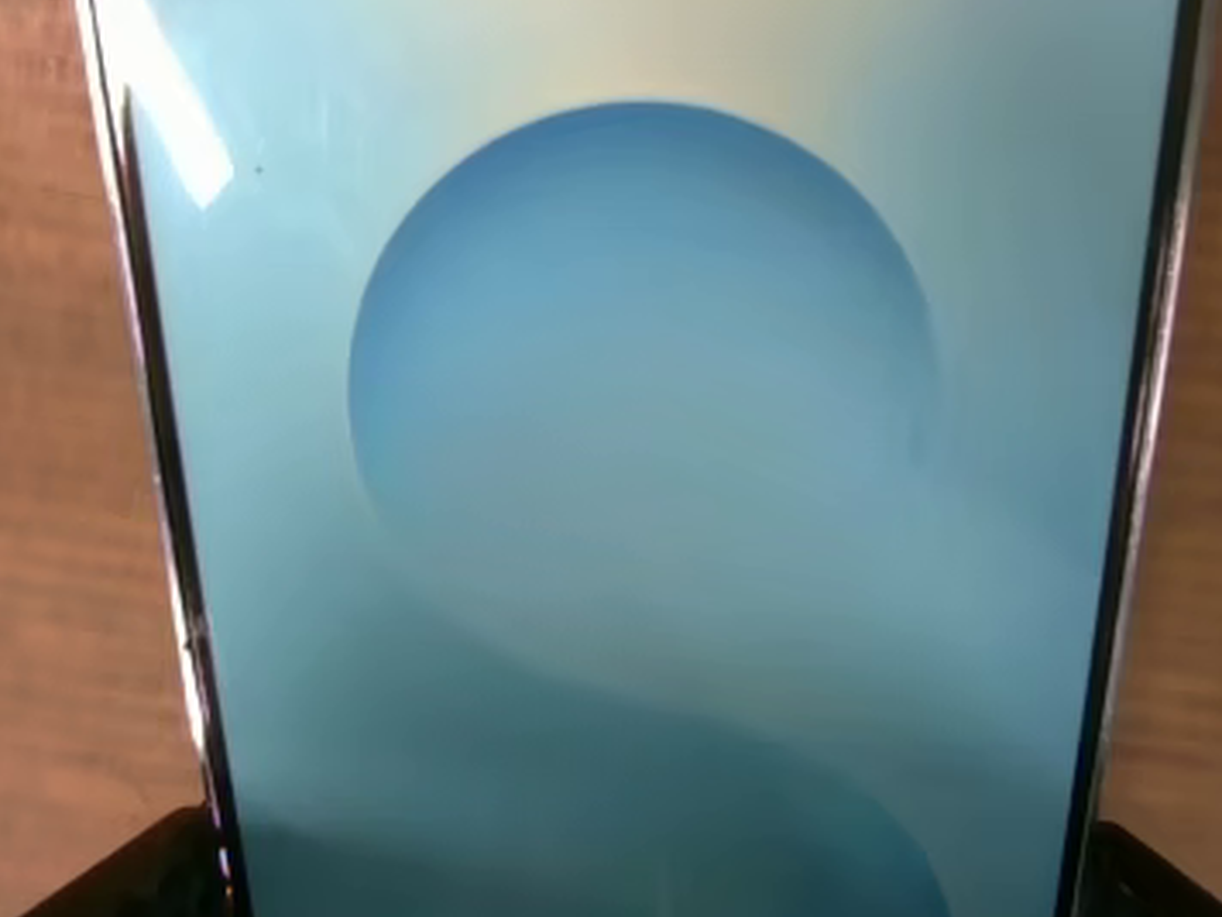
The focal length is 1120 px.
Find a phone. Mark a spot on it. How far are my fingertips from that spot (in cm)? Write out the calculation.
Where the fingertips would meet: at (643, 878), depth ≈ 9.5 cm
Phone: at (647, 166), depth ≈ 7.6 cm
Forward = object depth - fingertip depth = 7.6 - 9.5 = -1.9 cm
Right of the fingertips ≈ 0.0 cm
Down from the fingertips ≈ -5.5 cm
Total distance = √(forward² + right² + down²) = √((-1.9)² + 0.0² + (-5.5)²) = 5.8 cm
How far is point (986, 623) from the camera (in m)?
0.084
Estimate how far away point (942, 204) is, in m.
0.076
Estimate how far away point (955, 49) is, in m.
0.073
